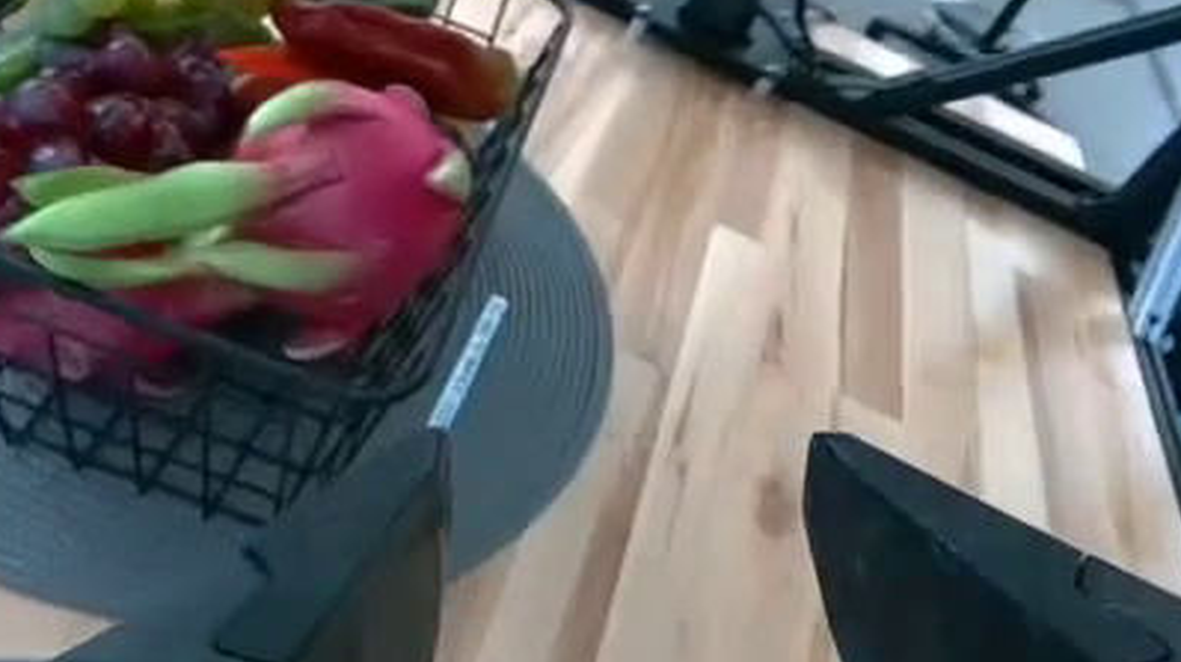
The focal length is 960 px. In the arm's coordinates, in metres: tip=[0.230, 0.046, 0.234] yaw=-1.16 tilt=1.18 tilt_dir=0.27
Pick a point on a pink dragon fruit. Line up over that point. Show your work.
Pink dragon fruit: pixel (360, 185)
Going straight down, the gripper lands: below the picture
Gap right in the picture ≈ -0.040 m
Gap up in the picture ≈ 0.191 m
Picture right, in the arm's axes = (cos(yaw), sin(yaw)) = (cos(-1.16), sin(-1.16)) = (0.399, -0.917)
Picture up, in the arm's axes = (-sin(yaw), cos(yaw)) = (0.917, 0.399)
Move = gap right · picture right + gap up · picture up = -0.040 · (0.399, -0.917) + 0.191 · (0.917, 0.399) = (0.159, 0.113) m
Target = tip + move = (0.230, 0.046) + (0.159, 0.113) = (0.389, 0.159) m
Length of the move = √(0.159² + 0.113²) = 0.195 m
Already lined up (within 0.02 m)? 0.195 ≥ 0.02, so no
